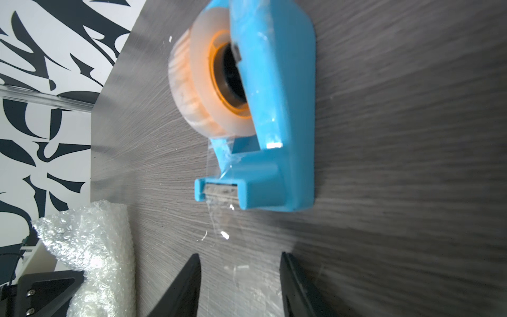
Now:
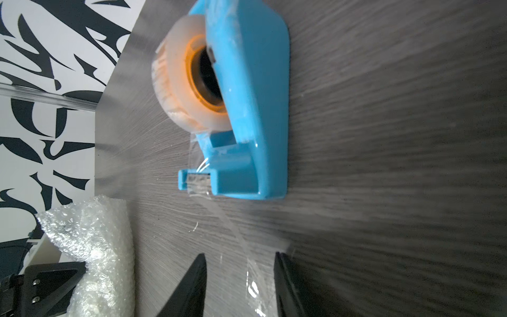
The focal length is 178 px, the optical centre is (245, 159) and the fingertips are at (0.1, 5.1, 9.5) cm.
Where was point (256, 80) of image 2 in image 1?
[287, 80]
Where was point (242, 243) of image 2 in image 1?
[259, 255]
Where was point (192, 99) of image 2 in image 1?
[215, 101]
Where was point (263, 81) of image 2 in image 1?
[293, 81]
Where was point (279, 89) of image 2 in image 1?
[307, 91]
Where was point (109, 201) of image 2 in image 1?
[110, 206]
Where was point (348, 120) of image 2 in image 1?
[387, 125]
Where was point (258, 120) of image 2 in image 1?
[287, 124]
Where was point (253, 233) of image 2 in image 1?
[273, 245]
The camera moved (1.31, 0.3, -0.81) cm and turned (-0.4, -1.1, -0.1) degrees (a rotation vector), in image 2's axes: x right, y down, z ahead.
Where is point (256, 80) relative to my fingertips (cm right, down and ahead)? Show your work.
Same point in image 1: (287, 80)
Lens distortion: small
With the camera's turn undone = (287, 80) rotated by (0.4, 1.1, 0.1) degrees = (291, 78)
Parallax in x = 291 - 256 = 35 px
Pixels from centre = 291 - 245 = 46 px
Depth = (focal length * move right - pixels from centre * move ahead) / parallax = (178 * 1.31 - 46 * (-0.81)) / 35 = (233.18 - (-37.26)) / 35 = 270.44 / 35 = 7.7 cm
Right of the camera ~ 0.5 cm
Down from the camera ~ -3.2 cm
Offset = (right, down, depth) - fingertips = (0.5, -3.2, 7.7) - (0.1, 5.1, 9.5) = (0.4, -8.3, -1.8) cm
Between the fingers? no
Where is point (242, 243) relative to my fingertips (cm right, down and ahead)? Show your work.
Same point in image 1: (259, 255)
Lens distortion: small
With the camera's turn undone = (259, 255) rotated by (0.4, 1.1, 0.1) degrees = (262, 254)
Parallax in x = 262 - 242 = 20 px
Pixels from centre = 262 - 245 = 17 px
Depth = (focal length * move right - pixels from centre * move ahead) / parallax = (178 * 1.31 - 17 * (-0.81)) / 20 = (233.18 - (-13.77)) / 20 = 246.95 / 20 = 12.3 cm
Right of the camera ~ -0.2 cm
Down from the camera ~ 5.4 cm
Offset = (right, down, depth) - fingertips = (-0.2, 5.4, 12.3) - (0.1, 5.1, 9.5) = (-0.3, 0.3, 2.8) cm
Between the fingers? no
